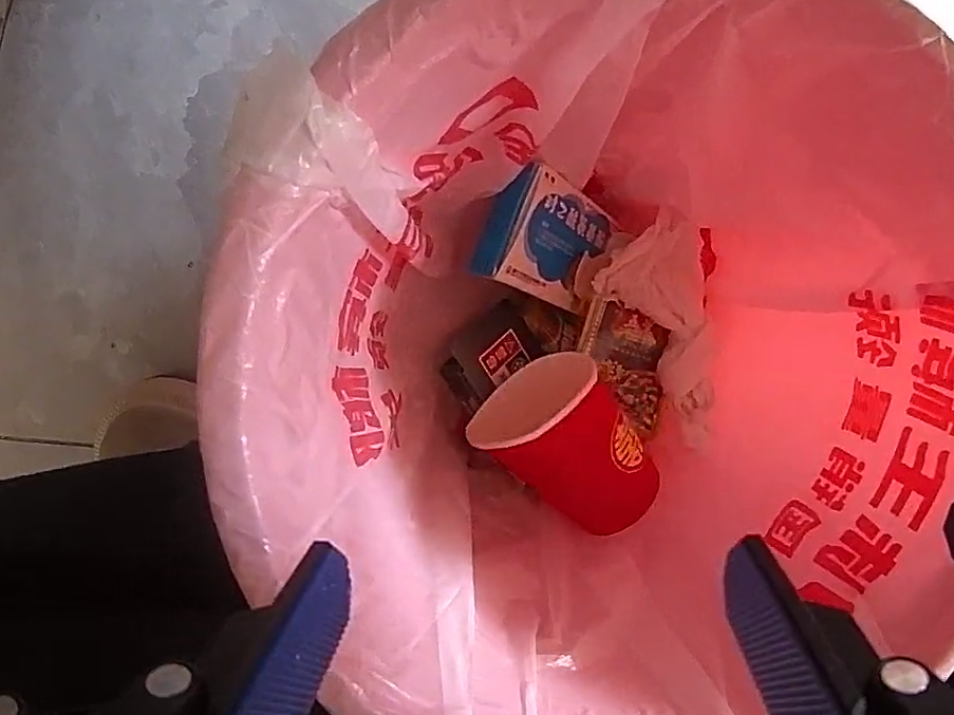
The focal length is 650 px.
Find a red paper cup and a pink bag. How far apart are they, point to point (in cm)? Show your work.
Red paper cup: pixel (550, 426), depth: about 30.3 cm
Pink bag: pixel (732, 77), depth: about 19.1 cm
Offset across the image: about 13.4 cm
Depth offset = 30.3 - 19.1 = 11.2 cm
Distance = sqrt(offset across the image^2 + depth offset^2) = sqrt(13.4^2 + 11.2^2) = 17.5 cm
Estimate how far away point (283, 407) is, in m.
0.15
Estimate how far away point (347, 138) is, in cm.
13.0
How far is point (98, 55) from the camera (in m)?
0.33
